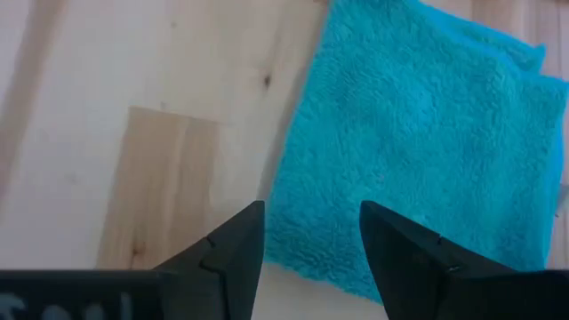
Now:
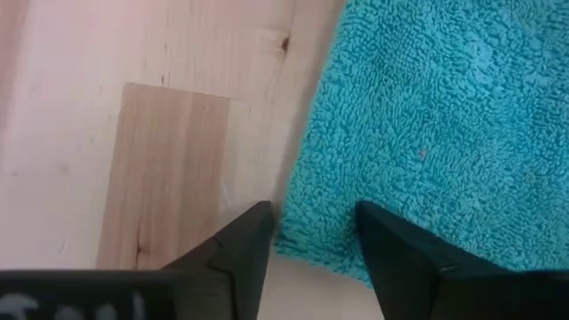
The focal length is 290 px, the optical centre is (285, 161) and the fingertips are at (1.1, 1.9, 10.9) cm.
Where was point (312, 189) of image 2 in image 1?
[285, 201]
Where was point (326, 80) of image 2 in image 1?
[298, 114]
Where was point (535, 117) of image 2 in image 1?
[465, 149]
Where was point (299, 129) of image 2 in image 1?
[277, 153]
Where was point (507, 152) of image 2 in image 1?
[444, 176]
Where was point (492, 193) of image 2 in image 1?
[435, 209]
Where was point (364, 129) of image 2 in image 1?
[331, 154]
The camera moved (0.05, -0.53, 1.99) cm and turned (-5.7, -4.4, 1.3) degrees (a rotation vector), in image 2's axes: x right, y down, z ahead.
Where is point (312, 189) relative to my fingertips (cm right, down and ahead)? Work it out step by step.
Match in image 1: (285, 201)
Lens distortion: small
Without the rotation = (285, 201) rotated by (5.7, 4.4, -1.3) degrees = (308, 172)
Disparity in y = 172 − 189 = -17 px
Pixels from centre = 172 − 161 = 11 px
Depth = (focal length × move down − pixels from centre × move ahead) / disparity = (290 × (-0.53) − 11 × 1.99) / (-17) = (-153.7 − 21.89) / (-17) = -175.59 / (-17) = 10.3 cm
Right of the camera = (x − centre x) × depth / focal length = (312 − 285) × 10.3 / 290 = 1.0 cm
Down from the camera = (y − centre y) × depth / focal length = (189 − 161) × 10.3 / 290 = 1.0 cm
Offset = (right, down, depth) − fingertips = (1.0, 1.0, 10.3) − (1.1, 1.9, 10.9) = (-0.1, -0.9, -0.6) cm
Between the fingers? maybe
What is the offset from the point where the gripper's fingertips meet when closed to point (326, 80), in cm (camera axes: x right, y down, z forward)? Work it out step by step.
Match in image 1: (298, 114)
Lens distortion: small
Without the rotation = (298, 114) rotated by (5.7, 4.4, -1.3) degrees = (320, 83)
Disparity in x = 320 − 326 = -6 px, too small to triangulate
Estimated depth ≈ 10.1 cm
Right of the camera = (x − centre x) × depth / focal length = (326 − 285) × 10.1 / 290 = 1.4 cm
Down from the camera = (y − centre y) × depth / focal length = (80 − 161) × 10.1 / 290 = -2.8 cm
Offset = (right, down, depth) − fingertips = (1.4, -2.8, 10.1) − (1.1, 1.9, 10.9) = (0.3, -4.7, -0.8) cm
Between the fingers? no
